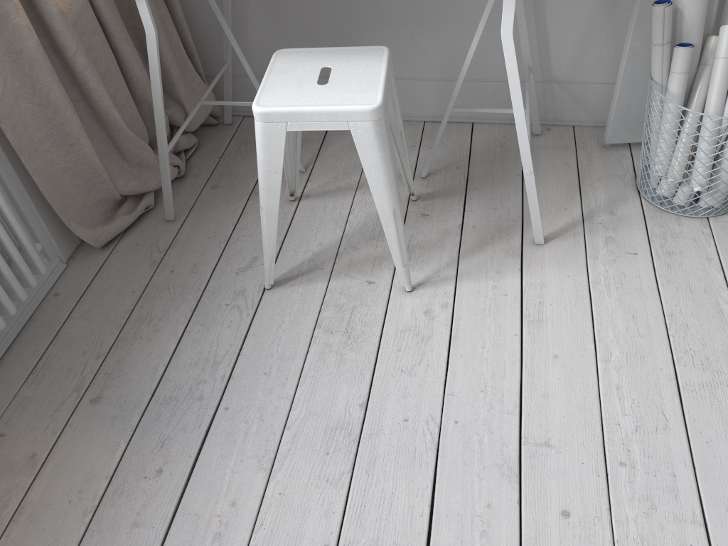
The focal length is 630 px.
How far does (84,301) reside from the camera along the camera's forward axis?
177 centimetres

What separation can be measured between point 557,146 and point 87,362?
159 centimetres

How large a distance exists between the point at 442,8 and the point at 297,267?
0.96 metres

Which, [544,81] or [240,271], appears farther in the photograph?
[544,81]

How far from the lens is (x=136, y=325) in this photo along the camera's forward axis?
1688 mm

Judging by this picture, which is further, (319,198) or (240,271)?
(319,198)

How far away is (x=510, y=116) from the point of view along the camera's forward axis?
224 centimetres

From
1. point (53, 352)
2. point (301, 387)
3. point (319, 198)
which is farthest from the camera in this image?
point (319, 198)

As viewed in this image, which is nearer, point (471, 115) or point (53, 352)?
point (53, 352)

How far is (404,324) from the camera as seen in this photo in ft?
5.31

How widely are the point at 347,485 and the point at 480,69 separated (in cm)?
146

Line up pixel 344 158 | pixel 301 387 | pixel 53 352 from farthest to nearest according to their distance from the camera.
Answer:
pixel 344 158 → pixel 53 352 → pixel 301 387

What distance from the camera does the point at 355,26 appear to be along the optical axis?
6.90ft

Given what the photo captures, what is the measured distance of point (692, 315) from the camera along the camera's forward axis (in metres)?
1.57

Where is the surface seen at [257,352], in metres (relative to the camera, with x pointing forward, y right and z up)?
(1.59, -0.27, -0.21)

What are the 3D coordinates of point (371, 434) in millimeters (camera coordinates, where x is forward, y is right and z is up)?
(1401, 17, -363)

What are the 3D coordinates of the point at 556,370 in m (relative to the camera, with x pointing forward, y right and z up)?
(1.48, 0.45, -0.23)

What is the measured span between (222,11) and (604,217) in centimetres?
143

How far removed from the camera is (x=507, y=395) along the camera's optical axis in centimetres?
144

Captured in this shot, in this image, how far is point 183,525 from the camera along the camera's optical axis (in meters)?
1.28

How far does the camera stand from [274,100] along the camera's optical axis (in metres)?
1.43

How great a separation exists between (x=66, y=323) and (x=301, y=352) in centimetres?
67

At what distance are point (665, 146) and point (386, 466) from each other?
3.89 feet
